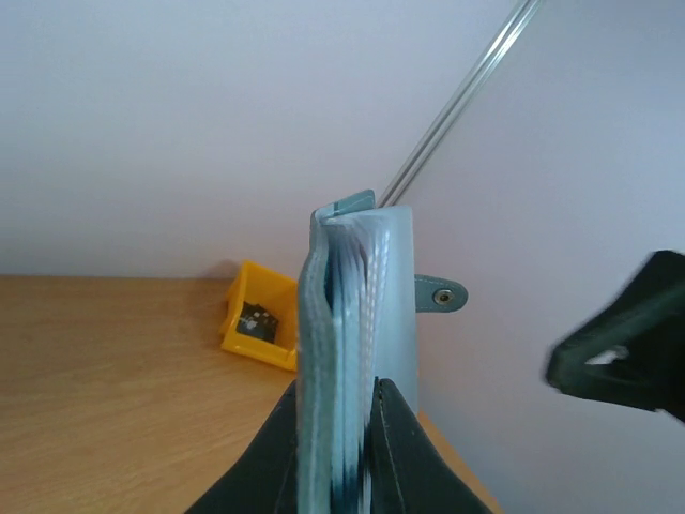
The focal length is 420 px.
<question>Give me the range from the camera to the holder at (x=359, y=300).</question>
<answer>4 in</answer>
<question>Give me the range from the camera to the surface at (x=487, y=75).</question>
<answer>33 in</answer>
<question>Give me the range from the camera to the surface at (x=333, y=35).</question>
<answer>24 in</answer>
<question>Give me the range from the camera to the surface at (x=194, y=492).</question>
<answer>18 in</answer>
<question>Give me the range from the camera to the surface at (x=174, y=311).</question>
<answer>26 in</answer>
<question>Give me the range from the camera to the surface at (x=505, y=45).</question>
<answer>32 in</answer>
